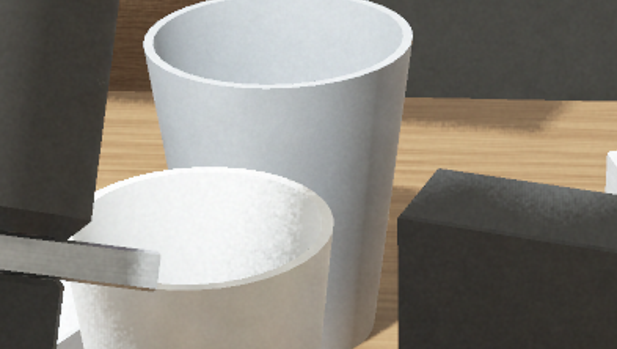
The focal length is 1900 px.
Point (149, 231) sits 54 centimeters from the camera.
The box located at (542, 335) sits 54 centimeters from the camera.
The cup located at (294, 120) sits 58 centimeters from the camera.
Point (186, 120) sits 60 centimeters from the camera.
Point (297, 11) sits 66 centimeters from the camera.
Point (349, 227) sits 61 centimeters from the camera.
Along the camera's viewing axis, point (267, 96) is 58 centimeters out.
